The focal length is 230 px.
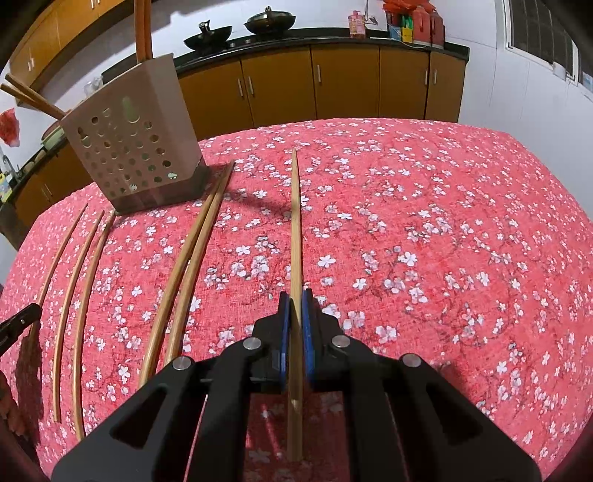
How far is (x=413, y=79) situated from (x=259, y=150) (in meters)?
1.419

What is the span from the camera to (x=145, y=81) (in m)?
0.109

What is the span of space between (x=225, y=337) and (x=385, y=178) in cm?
18.3

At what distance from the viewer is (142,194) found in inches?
7.67

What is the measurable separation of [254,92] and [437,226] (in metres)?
1.227

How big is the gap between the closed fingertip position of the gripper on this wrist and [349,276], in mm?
35

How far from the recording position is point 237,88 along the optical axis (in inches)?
39.07

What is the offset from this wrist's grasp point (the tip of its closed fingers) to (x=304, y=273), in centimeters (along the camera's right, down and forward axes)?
(0.4, -1.7, 1.0)

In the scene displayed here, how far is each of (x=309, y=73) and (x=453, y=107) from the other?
1103mm

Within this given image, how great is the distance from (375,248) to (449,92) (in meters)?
1.732

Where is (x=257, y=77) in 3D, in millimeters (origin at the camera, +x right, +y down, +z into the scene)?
(-204, -860, 968)

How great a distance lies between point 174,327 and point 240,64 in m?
1.251

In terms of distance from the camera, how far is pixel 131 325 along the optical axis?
4.81 inches

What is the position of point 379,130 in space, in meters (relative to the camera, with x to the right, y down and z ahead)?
(0.112, -0.148, 0.268)

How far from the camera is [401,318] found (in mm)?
113

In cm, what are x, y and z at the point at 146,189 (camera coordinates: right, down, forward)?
(-15.0, -5.2, 19.1)

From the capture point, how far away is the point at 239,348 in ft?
0.236

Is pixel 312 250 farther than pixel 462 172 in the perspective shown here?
No

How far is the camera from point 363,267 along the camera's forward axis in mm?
137

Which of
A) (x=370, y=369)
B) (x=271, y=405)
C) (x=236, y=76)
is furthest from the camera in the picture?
(x=236, y=76)

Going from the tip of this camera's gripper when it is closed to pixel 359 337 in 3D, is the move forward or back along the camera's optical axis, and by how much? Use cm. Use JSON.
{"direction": "back", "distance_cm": 2.0}

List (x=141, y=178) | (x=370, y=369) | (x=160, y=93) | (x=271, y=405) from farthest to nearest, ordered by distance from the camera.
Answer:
(x=141, y=178) → (x=160, y=93) → (x=271, y=405) → (x=370, y=369)

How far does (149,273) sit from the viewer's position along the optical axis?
0.495ft

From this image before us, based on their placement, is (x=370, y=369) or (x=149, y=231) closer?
(x=370, y=369)

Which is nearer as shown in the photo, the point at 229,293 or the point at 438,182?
the point at 229,293

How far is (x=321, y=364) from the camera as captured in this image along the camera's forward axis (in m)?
0.067

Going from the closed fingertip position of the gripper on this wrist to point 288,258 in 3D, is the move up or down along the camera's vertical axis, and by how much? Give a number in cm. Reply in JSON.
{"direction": "up", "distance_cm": 2.5}
